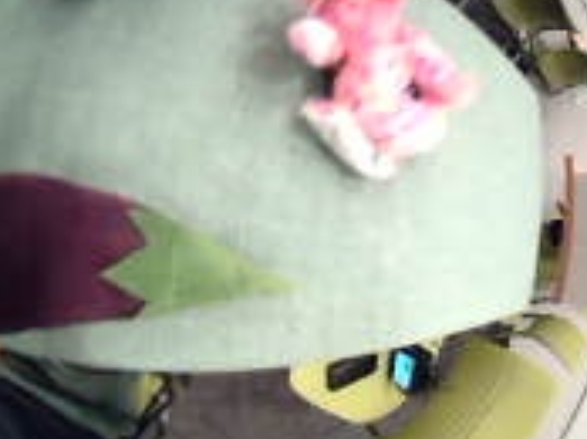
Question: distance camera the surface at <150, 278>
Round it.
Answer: Roughly 6 in from the viewpoint.

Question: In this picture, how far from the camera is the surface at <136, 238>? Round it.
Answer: Looks like 6 in.

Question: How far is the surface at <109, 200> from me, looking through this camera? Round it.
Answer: It's 6 in away.

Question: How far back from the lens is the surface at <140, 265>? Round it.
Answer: It's roughly 6 in from the lens.

